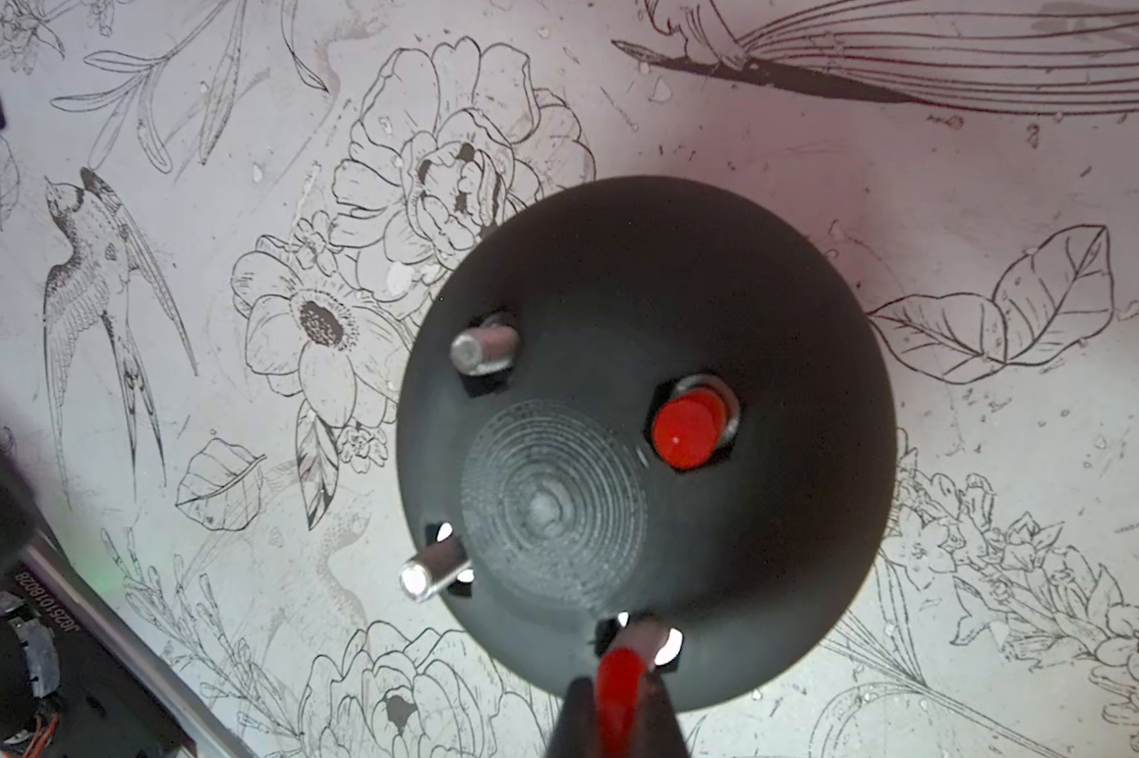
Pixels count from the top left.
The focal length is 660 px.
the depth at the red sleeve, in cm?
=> It's roughly 9.3 centimetres from the lens.
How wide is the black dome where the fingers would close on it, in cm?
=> Just about 10.1 centimetres.
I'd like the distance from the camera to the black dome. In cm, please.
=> Estimated at 12.6 centimetres.
